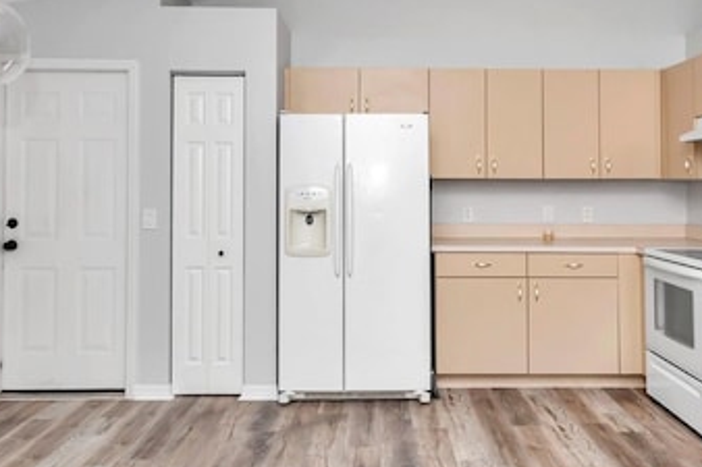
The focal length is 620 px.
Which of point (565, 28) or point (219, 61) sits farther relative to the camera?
point (565, 28)

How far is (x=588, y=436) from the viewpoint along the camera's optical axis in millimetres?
3125

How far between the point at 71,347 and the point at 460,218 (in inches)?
105

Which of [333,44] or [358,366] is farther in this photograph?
[333,44]

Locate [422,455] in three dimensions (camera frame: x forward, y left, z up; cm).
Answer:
(292, -33, -102)

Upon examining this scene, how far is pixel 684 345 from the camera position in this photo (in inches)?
128

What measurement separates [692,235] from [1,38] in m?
4.23

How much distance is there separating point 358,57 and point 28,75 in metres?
2.13

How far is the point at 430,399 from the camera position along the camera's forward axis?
3695 millimetres

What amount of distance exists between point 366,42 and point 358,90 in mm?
523

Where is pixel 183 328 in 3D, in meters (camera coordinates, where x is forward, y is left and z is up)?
(3.68, 1.00, -0.56)

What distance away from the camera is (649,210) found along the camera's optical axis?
437 cm

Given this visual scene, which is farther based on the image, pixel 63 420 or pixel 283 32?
pixel 283 32

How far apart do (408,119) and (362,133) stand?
280 millimetres

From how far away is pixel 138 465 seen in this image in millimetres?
2794

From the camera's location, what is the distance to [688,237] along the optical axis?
4.33 metres

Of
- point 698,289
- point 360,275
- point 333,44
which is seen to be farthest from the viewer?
point 333,44

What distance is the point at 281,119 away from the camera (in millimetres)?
3570

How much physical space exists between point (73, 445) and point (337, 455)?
1.28m

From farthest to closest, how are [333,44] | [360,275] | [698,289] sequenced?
[333,44] → [360,275] → [698,289]

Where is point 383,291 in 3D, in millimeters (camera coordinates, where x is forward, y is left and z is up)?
(3647, -185, -334)

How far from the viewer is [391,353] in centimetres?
365

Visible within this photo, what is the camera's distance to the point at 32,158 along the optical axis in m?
3.61
